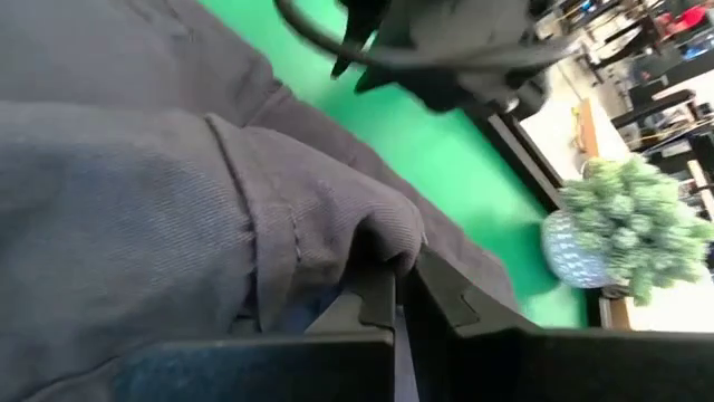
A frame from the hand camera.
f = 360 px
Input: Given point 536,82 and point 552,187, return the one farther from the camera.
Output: point 552,187
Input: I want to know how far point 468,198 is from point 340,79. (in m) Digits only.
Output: 0.170
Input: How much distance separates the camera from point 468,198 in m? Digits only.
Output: 0.362
